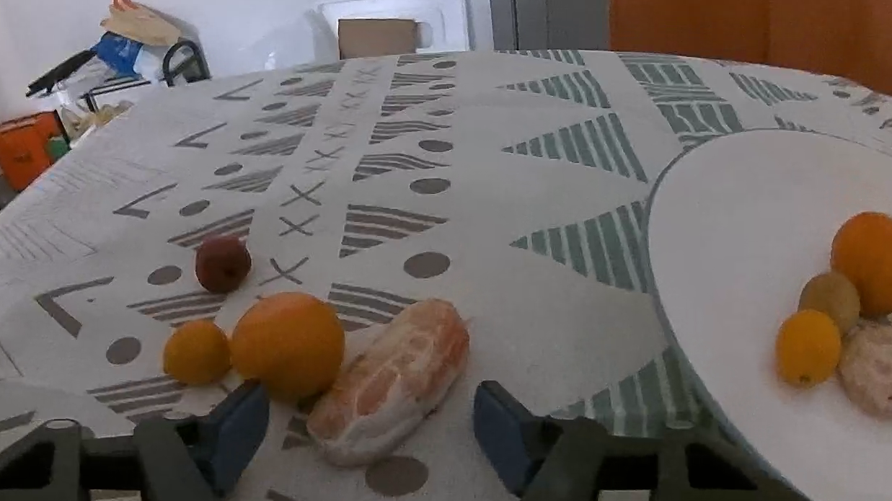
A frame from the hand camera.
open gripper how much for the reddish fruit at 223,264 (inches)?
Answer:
1.0 in
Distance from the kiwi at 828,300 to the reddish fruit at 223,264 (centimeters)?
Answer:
23.8 cm
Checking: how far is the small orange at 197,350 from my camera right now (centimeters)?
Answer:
18.7 cm
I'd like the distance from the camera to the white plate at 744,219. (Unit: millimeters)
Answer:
180 mm
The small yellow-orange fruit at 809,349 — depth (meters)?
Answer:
0.126 m
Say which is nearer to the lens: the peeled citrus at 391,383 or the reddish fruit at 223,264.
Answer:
The peeled citrus
